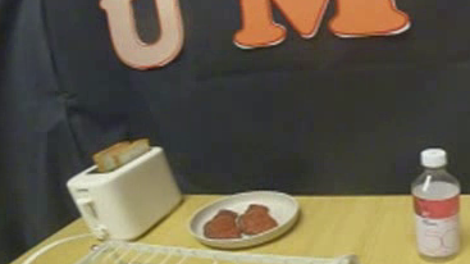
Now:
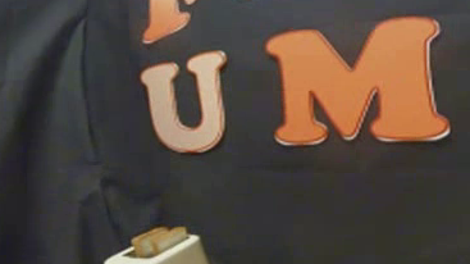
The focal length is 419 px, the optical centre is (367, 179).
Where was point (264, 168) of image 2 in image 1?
[224, 75]
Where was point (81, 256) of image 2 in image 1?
[51, 190]
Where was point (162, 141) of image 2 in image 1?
[122, 60]
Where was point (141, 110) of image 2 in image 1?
[101, 34]
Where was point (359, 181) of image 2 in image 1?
[320, 79]
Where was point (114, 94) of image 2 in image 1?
[74, 23]
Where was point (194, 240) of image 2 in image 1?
[156, 151]
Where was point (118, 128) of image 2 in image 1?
[79, 55]
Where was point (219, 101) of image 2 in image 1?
[177, 14]
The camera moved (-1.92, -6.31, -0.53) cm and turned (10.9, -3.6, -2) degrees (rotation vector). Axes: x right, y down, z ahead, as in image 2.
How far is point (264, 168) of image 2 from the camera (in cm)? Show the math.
Same point in image 1: (224, 75)
Lens distortion: too large to triangulate
Estimated depth ≈ 83.9 cm
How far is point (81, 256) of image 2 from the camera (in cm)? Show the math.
Same point in image 1: (51, 190)
Lens distortion: too large to triangulate
Estimated depth ≈ 96.1 cm
